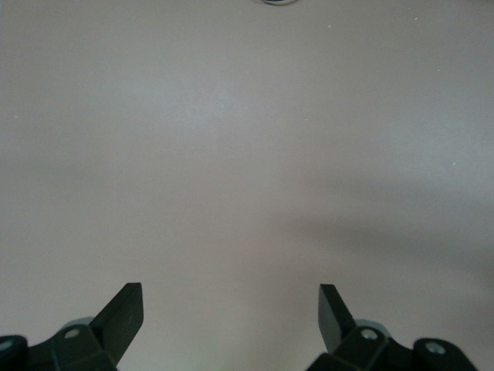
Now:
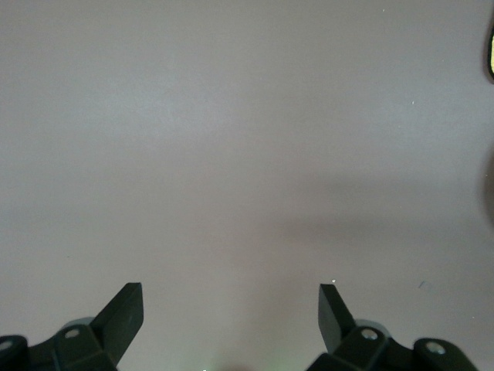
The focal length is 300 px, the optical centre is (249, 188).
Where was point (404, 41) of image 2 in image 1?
[455, 103]
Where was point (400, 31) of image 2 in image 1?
[452, 93]
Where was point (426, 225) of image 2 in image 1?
[449, 284]
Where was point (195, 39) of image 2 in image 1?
[249, 74]
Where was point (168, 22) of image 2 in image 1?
[226, 54]
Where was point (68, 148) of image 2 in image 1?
[115, 158]
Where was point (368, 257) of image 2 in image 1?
[385, 306]
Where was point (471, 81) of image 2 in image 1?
out of view
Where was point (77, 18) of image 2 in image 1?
[142, 41]
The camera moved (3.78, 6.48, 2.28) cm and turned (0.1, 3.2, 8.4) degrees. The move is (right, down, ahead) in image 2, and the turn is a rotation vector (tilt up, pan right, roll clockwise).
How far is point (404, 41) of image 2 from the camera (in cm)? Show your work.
Same point in image 1: (455, 103)
Lens distortion: small
Corrected for the turn = (455, 103) rotated by (-0.1, -3.2, -8.4) degrees = (417, 80)
Disparity in y = 80 - 41 = 39 px
Pixels from centre = 80 - 188 = -108 px
Depth = (focal length * move down - pixels from centre * move ahead) / disparity = (300 * 6.48 - (-108) * 2.28) / 39 = (1944 - (-246.24)) / 39 = 2190.24 / 39 = 56.2 cm
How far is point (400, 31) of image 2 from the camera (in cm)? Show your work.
Same point in image 1: (452, 93)
Lens distortion: small
Corrected for the turn = (452, 93) rotated by (-0.1, -3.2, -8.4) degrees = (413, 70)
Disparity in y = 70 - 31 = 39 px
Pixels from centre = 70 - 188 = -118 px
Depth = (focal length * move down - pixels from centre * move ahead) / disparity = (300 * 6.48 - (-118) * 2.28) / 39 = (1944 - (-269.04)) / 39 = 2213.04 / 39 = 56.7 cm
